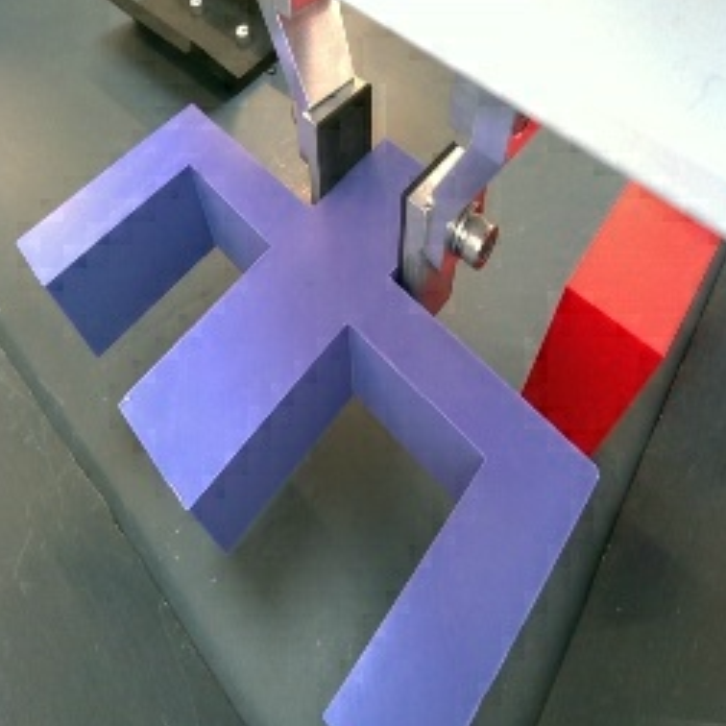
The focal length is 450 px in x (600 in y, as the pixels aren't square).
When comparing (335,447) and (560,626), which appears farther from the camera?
(335,447)

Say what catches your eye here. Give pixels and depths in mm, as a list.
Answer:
- red block (615, 332): 131 mm

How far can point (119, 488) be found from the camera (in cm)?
18.3

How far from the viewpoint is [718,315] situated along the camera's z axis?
0.199 metres

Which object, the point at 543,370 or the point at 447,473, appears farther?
the point at 543,370

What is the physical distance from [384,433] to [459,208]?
0.321 ft

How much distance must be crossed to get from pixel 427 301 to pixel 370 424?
0.219 feet

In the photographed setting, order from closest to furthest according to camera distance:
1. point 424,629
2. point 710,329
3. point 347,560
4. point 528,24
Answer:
point 528,24 < point 424,629 < point 347,560 < point 710,329

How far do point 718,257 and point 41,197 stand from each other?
36.6 cm

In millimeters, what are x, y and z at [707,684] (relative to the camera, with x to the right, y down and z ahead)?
(101, 71, 133)

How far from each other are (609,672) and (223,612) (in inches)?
5.08

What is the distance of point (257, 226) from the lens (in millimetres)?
133

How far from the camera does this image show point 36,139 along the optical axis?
0.278 metres

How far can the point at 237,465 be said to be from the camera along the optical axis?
0.347ft

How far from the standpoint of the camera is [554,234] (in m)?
0.234

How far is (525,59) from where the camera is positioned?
0.206ft

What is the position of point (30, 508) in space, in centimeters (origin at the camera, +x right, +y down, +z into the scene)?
(-11.8, 3.9, 15.7)

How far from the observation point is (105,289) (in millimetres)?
141
